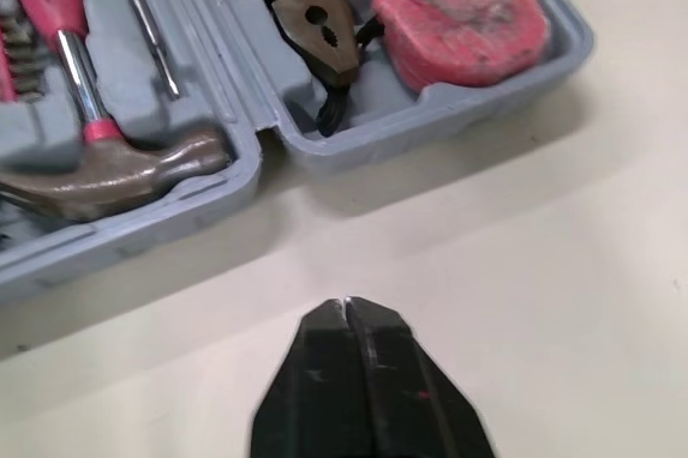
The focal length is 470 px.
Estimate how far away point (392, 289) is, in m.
0.151
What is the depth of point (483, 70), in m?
0.154
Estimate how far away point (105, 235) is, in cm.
13.7
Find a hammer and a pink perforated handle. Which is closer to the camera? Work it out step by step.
Hammer: at (118, 178), depth: about 14.7 cm
Pink perforated handle: at (54, 10), depth: about 17.0 cm
Depths: 14.7 < 17.0
Closer to the camera: hammer
